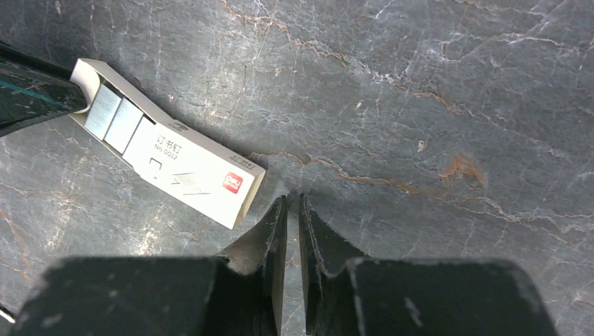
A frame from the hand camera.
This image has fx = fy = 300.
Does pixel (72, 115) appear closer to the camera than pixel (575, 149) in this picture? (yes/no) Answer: No.
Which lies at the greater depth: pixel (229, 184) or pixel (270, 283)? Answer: pixel (229, 184)
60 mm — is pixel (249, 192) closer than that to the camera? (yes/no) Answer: No.
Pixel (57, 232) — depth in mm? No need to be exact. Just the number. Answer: 195
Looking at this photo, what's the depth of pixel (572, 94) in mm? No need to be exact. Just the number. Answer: 117
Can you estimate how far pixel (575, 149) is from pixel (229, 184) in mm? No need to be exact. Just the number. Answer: 145
